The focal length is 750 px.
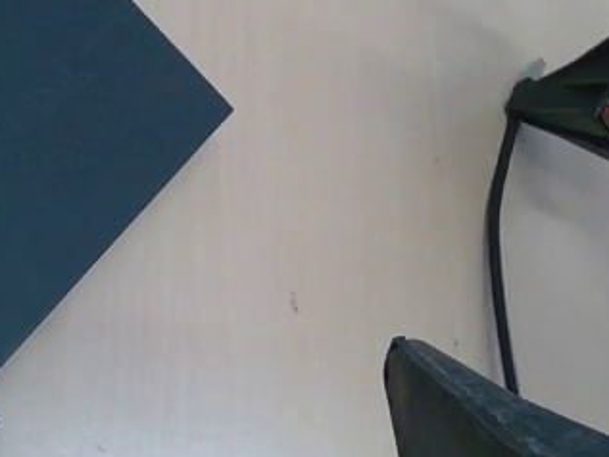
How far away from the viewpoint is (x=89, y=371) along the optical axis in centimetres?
24.7

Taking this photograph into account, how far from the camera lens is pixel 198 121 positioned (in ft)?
0.95

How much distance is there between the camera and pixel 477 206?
43.0 centimetres

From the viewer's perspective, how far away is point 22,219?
226mm

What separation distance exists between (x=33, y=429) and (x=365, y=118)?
23.9 cm

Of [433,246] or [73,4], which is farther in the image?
[433,246]

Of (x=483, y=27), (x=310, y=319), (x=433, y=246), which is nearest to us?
(x=310, y=319)

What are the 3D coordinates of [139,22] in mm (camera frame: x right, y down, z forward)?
(-64, -79, 287)

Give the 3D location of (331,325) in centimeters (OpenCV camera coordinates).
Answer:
(1.1, 4.2, 32.6)

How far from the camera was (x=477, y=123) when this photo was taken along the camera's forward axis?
46.3 centimetres

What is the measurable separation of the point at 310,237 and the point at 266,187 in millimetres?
30

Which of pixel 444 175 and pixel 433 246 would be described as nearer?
pixel 433 246

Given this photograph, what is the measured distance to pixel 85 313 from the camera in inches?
10.02

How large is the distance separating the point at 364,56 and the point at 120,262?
0.671ft

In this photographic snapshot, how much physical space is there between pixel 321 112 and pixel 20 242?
7.53 inches

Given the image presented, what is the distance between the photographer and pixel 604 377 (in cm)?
44.4

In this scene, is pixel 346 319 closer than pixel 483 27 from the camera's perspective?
Yes

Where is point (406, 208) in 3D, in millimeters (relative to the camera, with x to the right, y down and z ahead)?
(50, -10, 390)

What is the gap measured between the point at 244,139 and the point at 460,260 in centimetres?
13.7

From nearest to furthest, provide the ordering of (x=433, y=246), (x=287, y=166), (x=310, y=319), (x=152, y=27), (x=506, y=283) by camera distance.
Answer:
(x=152, y=27) < (x=310, y=319) < (x=287, y=166) < (x=433, y=246) < (x=506, y=283)

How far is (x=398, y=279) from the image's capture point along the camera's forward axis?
1.198 feet

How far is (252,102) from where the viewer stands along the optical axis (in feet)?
1.14

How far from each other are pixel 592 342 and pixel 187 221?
10.61 inches
